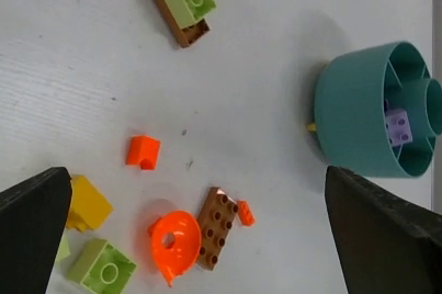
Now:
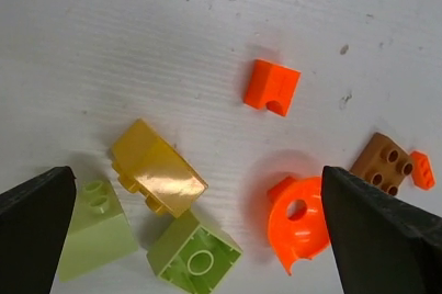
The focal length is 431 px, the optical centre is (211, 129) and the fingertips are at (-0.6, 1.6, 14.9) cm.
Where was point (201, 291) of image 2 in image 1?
out of view
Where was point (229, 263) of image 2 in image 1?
[129, 273]
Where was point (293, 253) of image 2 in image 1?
[170, 272]
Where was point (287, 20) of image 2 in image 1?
[148, 114]
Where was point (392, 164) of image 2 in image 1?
[224, 204]
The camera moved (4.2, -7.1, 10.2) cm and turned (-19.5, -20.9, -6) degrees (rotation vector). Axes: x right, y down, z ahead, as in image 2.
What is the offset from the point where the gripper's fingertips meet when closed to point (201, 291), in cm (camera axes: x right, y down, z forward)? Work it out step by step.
In image 1: out of view, so can't triangulate
Depth by eye ≈ 20.6 cm
Right of the camera = (x − centre x) × depth ÷ focal length = (201 − 211) × 20.6 ÷ 431 = -0.5 cm
Down from the camera = (y − centre y) × depth ÷ focal length = (291 − 129) × 20.6 ÷ 431 = 7.7 cm
From the fingertips = (right, down, depth) − fingertips = (-0.5, 7.7, 20.6) − (-0.6, 1.6, 14.9) = (0.1, 6.1, 5.7) cm
Would the fingertips close on that exact spot? no
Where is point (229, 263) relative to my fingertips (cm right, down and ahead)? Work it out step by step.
In image 1: (129, 273)
Lens distortion: small
With the camera's turn undone = (129, 273) rotated by (19.5, 20.9, 6) degrees = (283, 119)
Shift in y = 119 − 263 = -144 px
Pixels from centre = 119 − 129 = -10 px
Depth = (focal length × move down − pixels from centre × move ahead) ÷ shift = (431 × (-7.1) − (-10) × 10.2) ÷ (-144) = (-3060.1 − (-102)) ÷ (-144) = -2958.1 ÷ (-144) = 20.5 cm
Right of the camera = (x − centre x) × depth ÷ focal length = (229 − 211) × 20.5 ÷ 431 = 0.9 cm
Down from the camera = (y − centre y) × depth ÷ focal length = (263 − 129) × 20.5 ÷ 431 = 6.4 cm
From the fingertips = (right, down, depth) − fingertips = (0.9, 6.4, 20.5) − (-0.6, 1.6, 14.9) = (1.5, 4.8, 5.6) cm
Would the fingertips close on that exact spot? no
